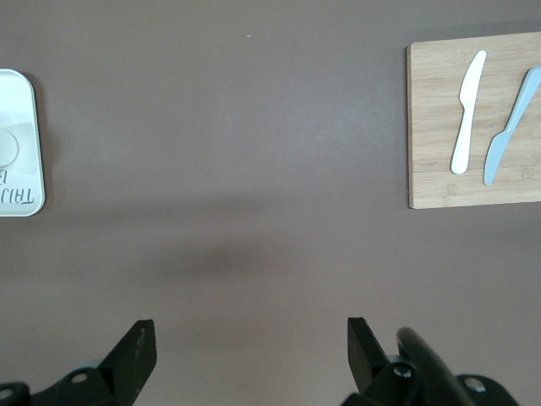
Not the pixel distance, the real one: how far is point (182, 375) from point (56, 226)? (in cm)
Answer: It's about 32.1 cm.
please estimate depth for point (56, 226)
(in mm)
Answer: Point (56, 226) sits about 519 mm away.
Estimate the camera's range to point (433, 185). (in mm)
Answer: 483 mm.
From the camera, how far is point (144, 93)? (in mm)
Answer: That's 487 mm.
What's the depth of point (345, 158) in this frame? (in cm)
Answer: It's about 49.4 cm away.
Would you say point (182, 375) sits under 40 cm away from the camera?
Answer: No.
